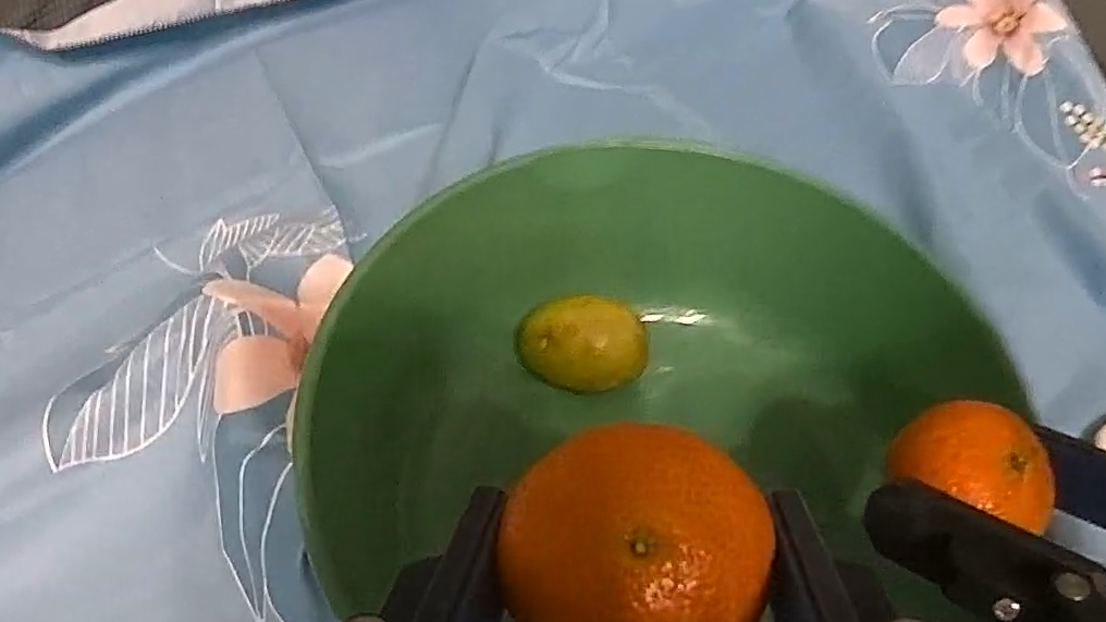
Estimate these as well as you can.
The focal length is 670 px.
Does the right half of the photo contain more or less of the green bowl @ column 803, row 331 than the left half?
[1] more
[2] less
[1] more

If I flick the green bowl @ column 803, row 331 sideways toward whichever left-or-right border of the image is farthest, does it go right or left?
[1] right
[2] left
[2] left

